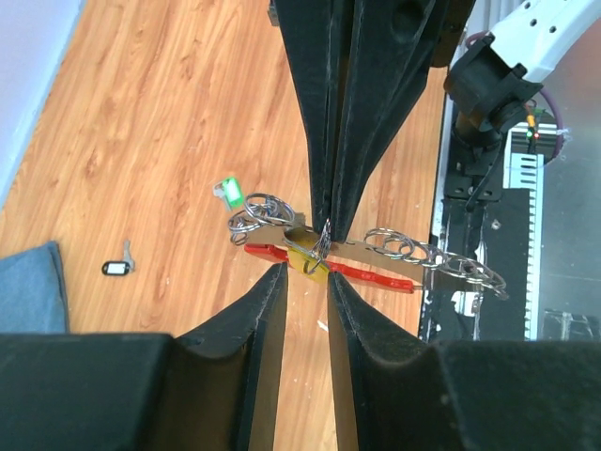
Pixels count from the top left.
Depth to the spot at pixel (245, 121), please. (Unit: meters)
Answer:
0.583
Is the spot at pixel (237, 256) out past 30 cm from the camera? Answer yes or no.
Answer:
yes
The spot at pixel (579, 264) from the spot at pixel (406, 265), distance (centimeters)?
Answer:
39.4
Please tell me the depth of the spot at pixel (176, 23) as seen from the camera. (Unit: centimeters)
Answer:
67.1
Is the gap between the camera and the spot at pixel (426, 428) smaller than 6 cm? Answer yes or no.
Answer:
yes
